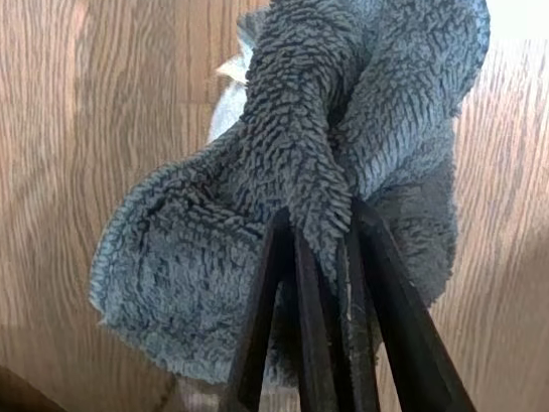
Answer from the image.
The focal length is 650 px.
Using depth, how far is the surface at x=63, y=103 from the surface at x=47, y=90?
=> 1.4 centimetres.
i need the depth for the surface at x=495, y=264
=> 50.7 centimetres.
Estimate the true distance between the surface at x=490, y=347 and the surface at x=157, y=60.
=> 34.7 centimetres.
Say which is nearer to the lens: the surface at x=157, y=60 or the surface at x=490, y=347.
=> The surface at x=157, y=60.
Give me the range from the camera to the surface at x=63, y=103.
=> 45.8 centimetres.
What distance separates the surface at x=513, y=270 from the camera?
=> 50.8 centimetres.
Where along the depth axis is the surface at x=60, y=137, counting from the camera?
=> 46.7 centimetres.
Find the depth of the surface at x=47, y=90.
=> 45.4 centimetres.
